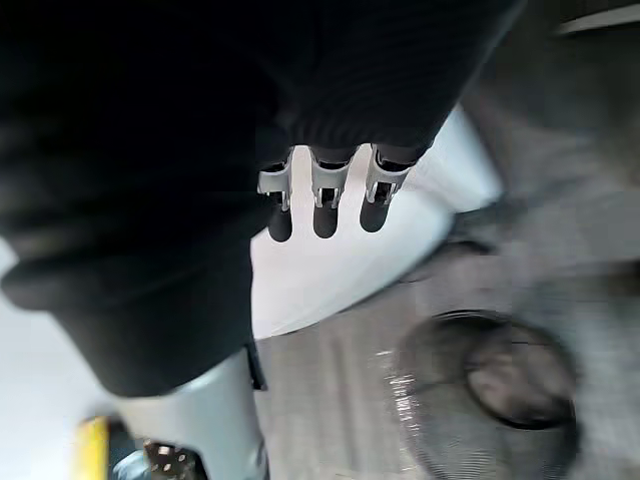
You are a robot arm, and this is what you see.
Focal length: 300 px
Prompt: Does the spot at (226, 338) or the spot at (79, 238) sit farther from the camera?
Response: spot at (226, 338)

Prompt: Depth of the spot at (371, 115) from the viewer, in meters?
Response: 0.064

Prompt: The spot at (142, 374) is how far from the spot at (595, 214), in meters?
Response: 0.646

